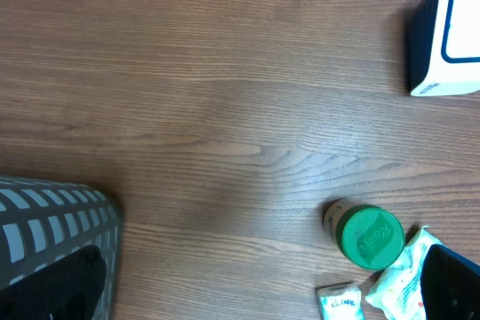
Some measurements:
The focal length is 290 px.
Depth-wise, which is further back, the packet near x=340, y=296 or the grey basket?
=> the packet
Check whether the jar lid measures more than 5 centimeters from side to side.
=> yes
